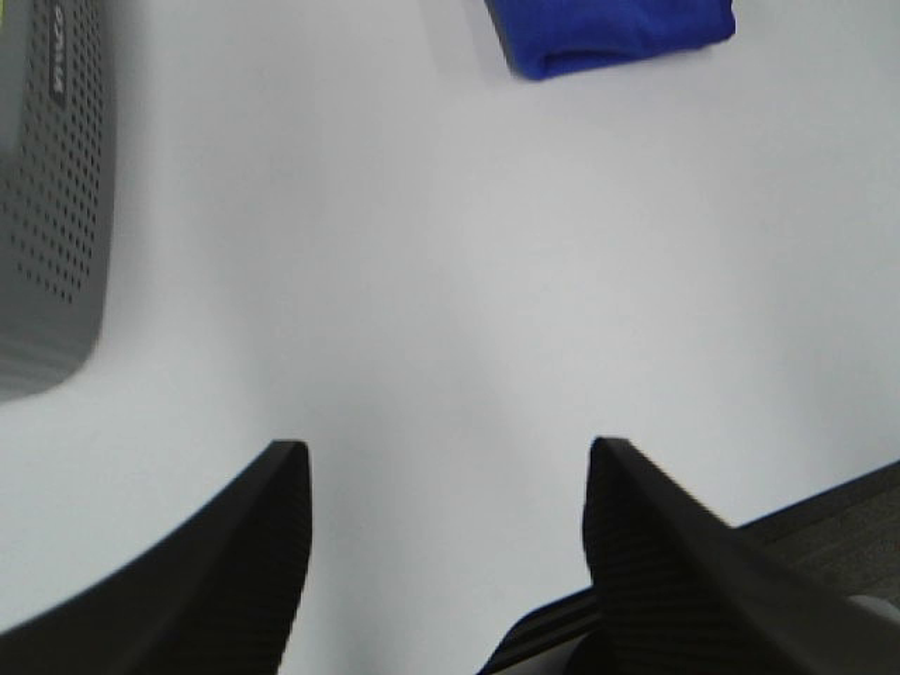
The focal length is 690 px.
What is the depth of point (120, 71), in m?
0.443
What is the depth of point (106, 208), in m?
0.407
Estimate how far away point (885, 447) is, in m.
0.469
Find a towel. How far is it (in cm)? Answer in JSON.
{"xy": [551, 38], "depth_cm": 45.2}
